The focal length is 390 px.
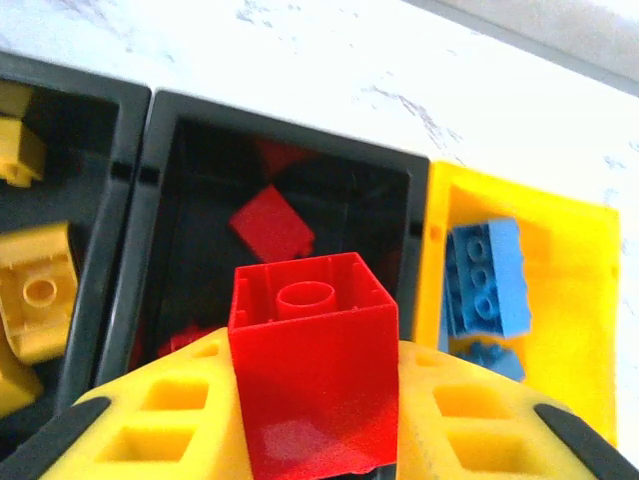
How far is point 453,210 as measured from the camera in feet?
0.698

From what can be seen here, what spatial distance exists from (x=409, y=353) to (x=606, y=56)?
14.66 inches

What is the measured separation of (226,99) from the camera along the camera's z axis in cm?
23.6

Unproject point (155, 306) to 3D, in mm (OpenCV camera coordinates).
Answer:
(-76, 32, 181)

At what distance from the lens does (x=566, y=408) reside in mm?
61

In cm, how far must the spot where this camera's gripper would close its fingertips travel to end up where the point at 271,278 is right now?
2.3

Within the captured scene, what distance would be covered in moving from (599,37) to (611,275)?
21.5cm

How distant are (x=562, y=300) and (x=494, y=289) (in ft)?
0.145

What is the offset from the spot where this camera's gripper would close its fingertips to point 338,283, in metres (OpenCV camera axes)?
(0.004, -0.018, 0.004)

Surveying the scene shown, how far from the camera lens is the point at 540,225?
22.4 cm

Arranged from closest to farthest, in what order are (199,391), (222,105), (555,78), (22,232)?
(199,391)
(222,105)
(22,232)
(555,78)

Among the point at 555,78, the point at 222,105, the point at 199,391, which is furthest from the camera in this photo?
the point at 555,78

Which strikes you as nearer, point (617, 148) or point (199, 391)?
point (199, 391)

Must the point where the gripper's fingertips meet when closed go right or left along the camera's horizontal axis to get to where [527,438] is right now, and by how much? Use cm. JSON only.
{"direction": "right", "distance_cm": 2.8}

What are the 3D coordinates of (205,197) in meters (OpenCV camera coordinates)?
(-0.064, -0.023, 0.222)

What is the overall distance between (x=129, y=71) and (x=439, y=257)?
0.649ft

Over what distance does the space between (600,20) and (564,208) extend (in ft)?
0.630

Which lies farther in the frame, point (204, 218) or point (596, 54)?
point (596, 54)

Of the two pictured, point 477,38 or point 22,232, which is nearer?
point 22,232

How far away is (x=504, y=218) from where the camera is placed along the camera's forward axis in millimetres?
218

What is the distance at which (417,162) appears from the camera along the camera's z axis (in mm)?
178

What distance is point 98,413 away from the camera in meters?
0.061

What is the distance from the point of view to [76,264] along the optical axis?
18.6cm

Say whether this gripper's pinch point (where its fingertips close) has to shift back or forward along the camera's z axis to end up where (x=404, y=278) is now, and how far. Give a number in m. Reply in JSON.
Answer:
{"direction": "forward", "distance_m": 0.075}

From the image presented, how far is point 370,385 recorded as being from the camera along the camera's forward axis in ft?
0.241

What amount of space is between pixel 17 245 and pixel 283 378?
16.9 centimetres

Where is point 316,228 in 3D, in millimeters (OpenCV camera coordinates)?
(-1, -6, 240)
